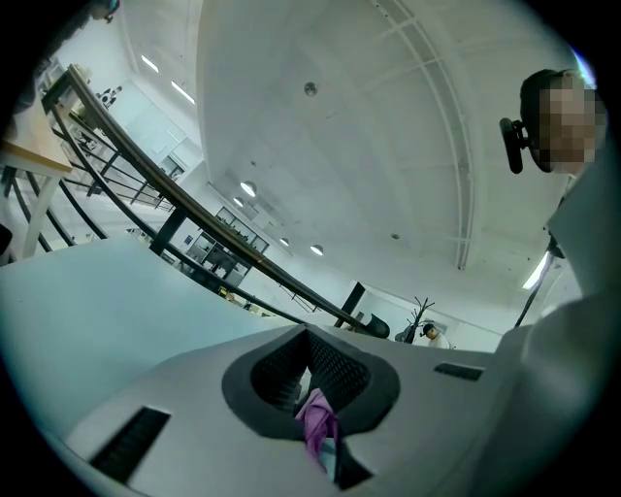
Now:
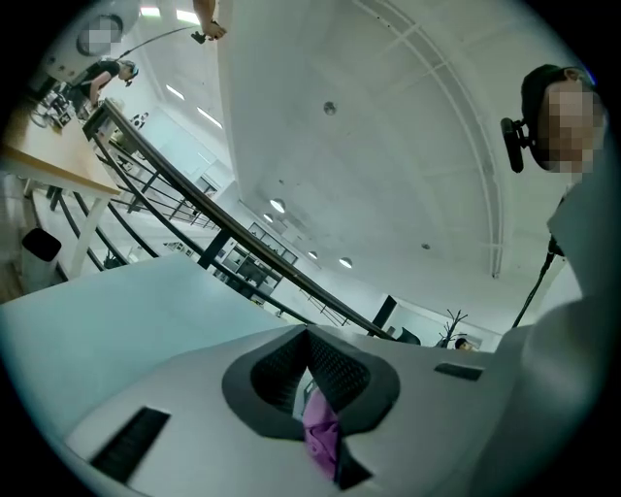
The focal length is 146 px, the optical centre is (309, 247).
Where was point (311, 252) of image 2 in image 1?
[283, 239]
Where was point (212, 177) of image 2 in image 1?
[179, 156]
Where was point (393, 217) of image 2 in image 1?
[365, 207]
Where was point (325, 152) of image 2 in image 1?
[301, 136]
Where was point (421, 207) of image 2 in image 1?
[393, 198]
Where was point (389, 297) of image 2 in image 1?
[358, 284]
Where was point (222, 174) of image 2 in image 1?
[191, 153]
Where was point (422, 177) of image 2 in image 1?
[397, 169]
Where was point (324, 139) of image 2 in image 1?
[302, 122]
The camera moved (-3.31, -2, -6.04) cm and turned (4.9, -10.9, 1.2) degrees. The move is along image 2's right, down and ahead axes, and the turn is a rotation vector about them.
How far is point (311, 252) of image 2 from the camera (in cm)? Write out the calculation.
Match in image 1: (283, 239)
Lens distortion: small
Without the rotation = (283, 239) rotated by (-4.9, 10.9, -1.2) degrees = (311, 252)
Shift in x = 311 - 311 = 0 px, too small to triangulate
Estimated depth ~ 674.0 cm
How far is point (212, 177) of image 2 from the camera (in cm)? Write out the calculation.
Match in image 1: (179, 156)
Lens distortion: too large to triangulate
Estimated depth ~ 375.7 cm
